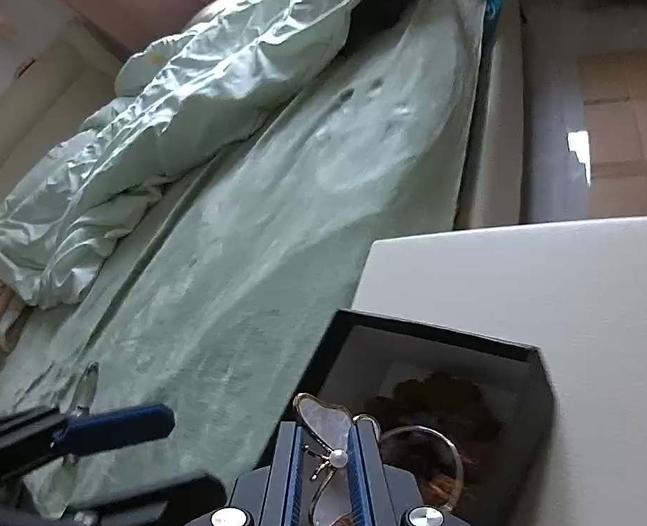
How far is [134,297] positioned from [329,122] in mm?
336

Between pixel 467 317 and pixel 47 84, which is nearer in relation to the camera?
pixel 467 317

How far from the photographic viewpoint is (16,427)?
162 mm

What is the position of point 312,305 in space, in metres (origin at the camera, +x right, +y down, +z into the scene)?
(-0.008, 0.032, 0.324)

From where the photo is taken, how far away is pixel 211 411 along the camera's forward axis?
1.033 ft

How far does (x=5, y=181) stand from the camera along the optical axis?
166.6 cm

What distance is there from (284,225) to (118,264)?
0.428m

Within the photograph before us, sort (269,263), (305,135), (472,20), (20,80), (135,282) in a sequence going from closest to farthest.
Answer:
(269,263) < (305,135) < (135,282) < (472,20) < (20,80)

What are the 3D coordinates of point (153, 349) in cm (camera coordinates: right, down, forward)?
(-17.7, 8.7, 42.4)

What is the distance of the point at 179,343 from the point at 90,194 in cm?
60.9

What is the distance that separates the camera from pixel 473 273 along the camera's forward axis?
24.9 centimetres

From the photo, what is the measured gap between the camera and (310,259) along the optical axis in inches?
13.93

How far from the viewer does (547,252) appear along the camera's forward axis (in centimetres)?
22.5

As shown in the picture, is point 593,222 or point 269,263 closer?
point 593,222

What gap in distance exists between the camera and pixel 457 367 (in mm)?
185

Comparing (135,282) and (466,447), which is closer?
(466,447)

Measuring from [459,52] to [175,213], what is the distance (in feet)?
1.540

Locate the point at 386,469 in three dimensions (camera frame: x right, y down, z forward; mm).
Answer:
(15, 47, 91)

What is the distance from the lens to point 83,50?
6.470 feet

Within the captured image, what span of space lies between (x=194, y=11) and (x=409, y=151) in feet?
5.857

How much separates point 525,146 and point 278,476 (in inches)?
39.68

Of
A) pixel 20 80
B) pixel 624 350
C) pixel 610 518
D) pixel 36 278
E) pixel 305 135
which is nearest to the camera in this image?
pixel 610 518

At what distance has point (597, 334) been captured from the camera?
18.1cm
